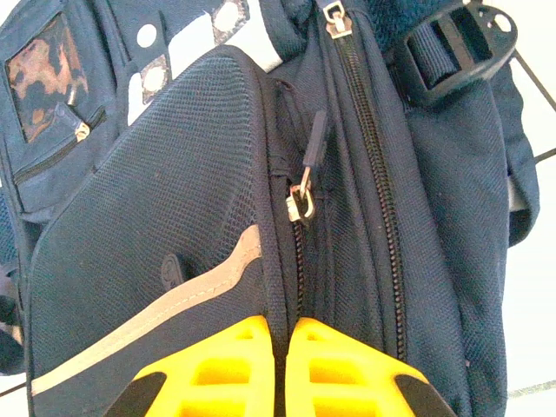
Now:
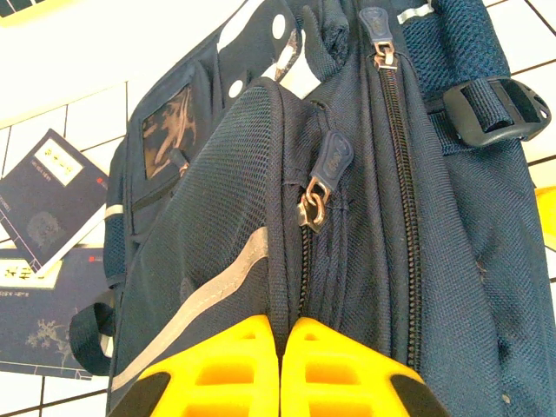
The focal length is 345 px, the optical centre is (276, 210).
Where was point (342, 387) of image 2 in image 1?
on the gripper
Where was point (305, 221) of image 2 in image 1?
moved
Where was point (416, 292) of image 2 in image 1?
moved
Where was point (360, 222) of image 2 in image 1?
moved
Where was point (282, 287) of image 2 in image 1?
moved
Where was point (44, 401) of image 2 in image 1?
out of view
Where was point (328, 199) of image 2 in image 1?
moved
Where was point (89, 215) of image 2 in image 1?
out of view
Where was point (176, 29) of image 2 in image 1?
out of view
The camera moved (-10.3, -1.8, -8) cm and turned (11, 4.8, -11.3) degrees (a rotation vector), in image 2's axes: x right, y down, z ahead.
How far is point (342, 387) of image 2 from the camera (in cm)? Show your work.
Match in image 1: it moves with the camera, so can't triangulate
Depth: about 6.0 cm
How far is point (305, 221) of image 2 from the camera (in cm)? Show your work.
Match in image 1: it moved, so can't triangulate
Depth: about 10.0 cm
